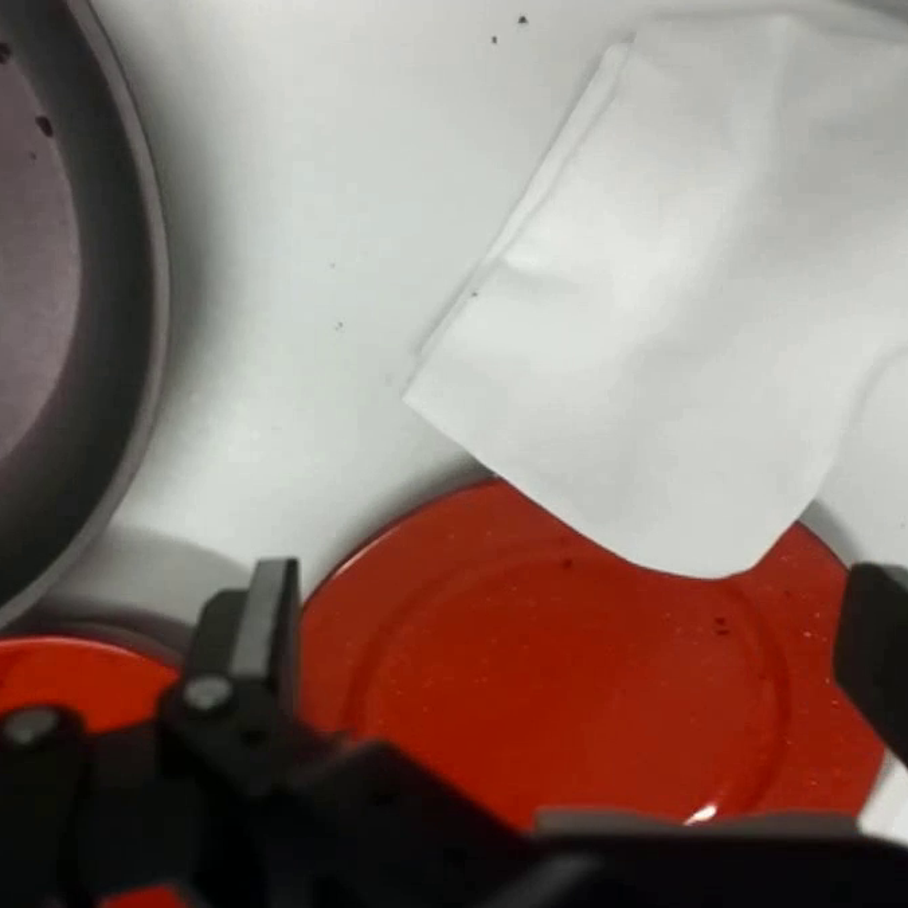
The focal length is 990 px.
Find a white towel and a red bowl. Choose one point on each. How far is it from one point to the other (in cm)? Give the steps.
White towel: at (799, 176), depth ≈ 32.4 cm
Red bowl: at (101, 680), depth ≈ 40.3 cm
Offset in the image plane ≈ 31.0 cm
Depth offset = 40.3 - 32.4 = 7.9 cm
Total distance = sqrt(offset in the image plane^2 + depth offset^2) = sqrt(31.0^2 + 7.9^2) = 32.0 cm
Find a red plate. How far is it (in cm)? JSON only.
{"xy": [590, 683], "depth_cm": 42.8}
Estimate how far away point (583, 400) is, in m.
0.36
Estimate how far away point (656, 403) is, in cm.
35.1
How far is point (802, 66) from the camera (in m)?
0.32
